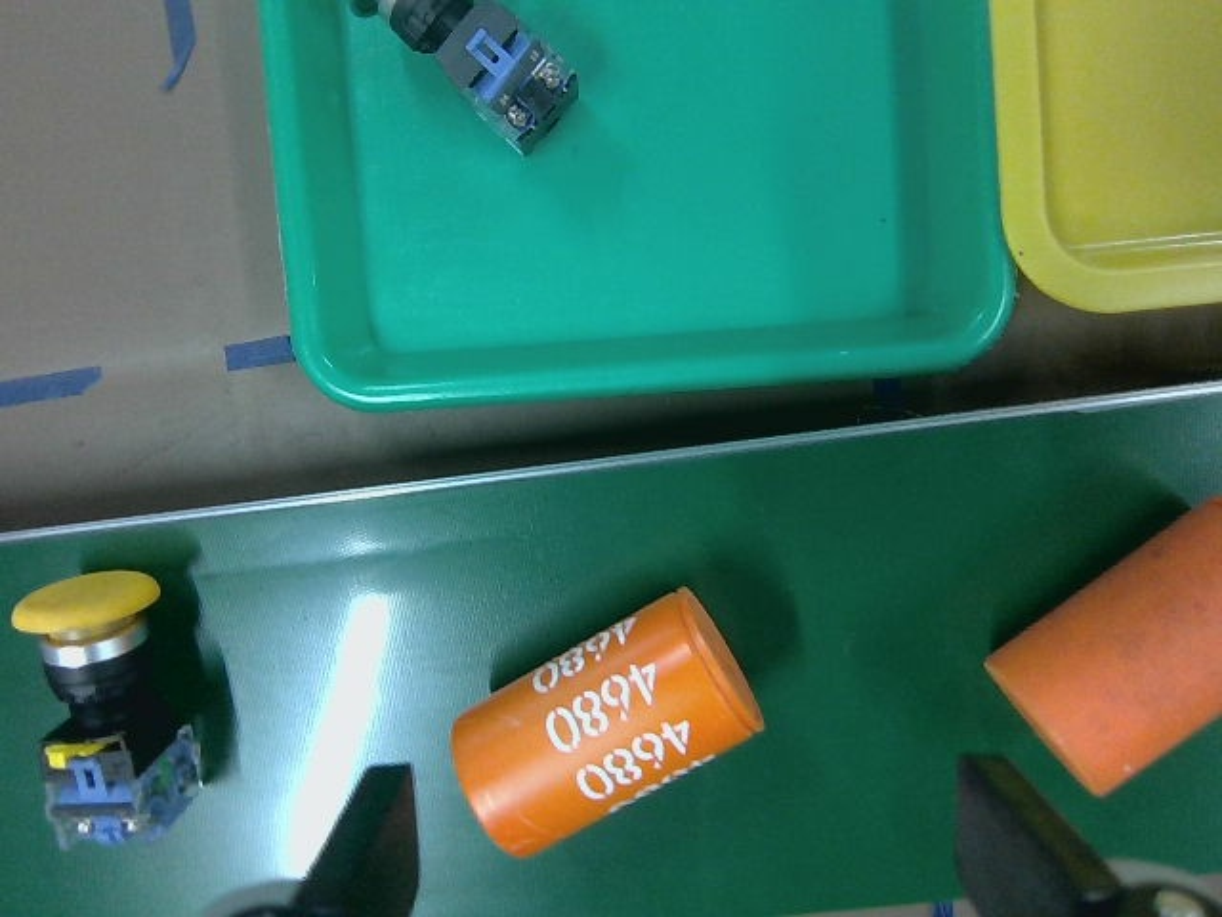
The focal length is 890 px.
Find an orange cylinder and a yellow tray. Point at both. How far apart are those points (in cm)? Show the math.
Orange cylinder: pixel (646, 698), depth ≈ 24.2 cm
Yellow tray: pixel (1110, 85), depth ≈ 31.5 cm
Difference in the image plane ≈ 26.0 cm
Depth difference = 31.5 - 24.2 = 7.3 cm
Total distance = √(difference in the image plane² + depth difference²) = √(26.0² + 7.3²) = 27.0 cm
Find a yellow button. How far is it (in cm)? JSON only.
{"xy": [96, 600], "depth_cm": 26.6}
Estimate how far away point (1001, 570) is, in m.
0.27
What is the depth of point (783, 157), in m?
0.32
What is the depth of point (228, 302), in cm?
34.1
